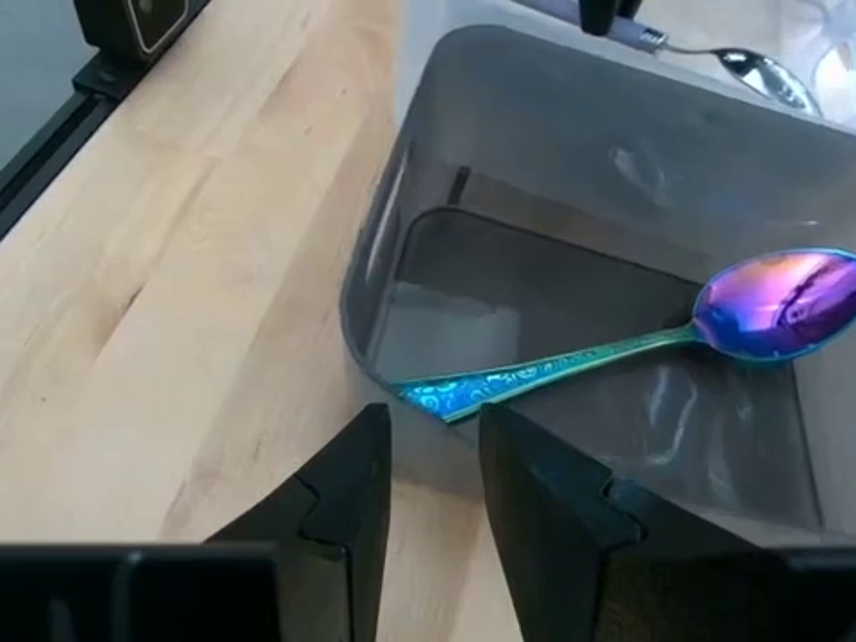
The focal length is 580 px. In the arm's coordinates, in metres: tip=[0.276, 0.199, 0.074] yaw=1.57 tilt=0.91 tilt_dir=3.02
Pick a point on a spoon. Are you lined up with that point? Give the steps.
Spoon: at (781, 302)
Spot straight below the gripper: (377, 525)
Offset right in the image ≈ 0.145 m
Offset up in the image ≈ 0.076 m
Image right, in the arm's axes = (cos(yaw), sin(yaw)) = (cos(1.57), sin(1.57)) = (0.001, 1.000)
Image up, in the arm's axes = (-sin(yaw), cos(yaw)) = (-1.000, 0.001)
Move = offset right × image right + offset up × image up = 0.145 × (0.001, 1.000) + 0.076 × (-1.000, 0.001) = (-0.076, 0.145) m
New position = tip + move = (0.276, 0.199) + (-0.076, 0.145) = (0.200, 0.344) m
Length of the move = √((-0.076)² + 0.145²) = 0.164 m
Lined up (within 0.02 m)? 0.164 ≥ 0.02, so no
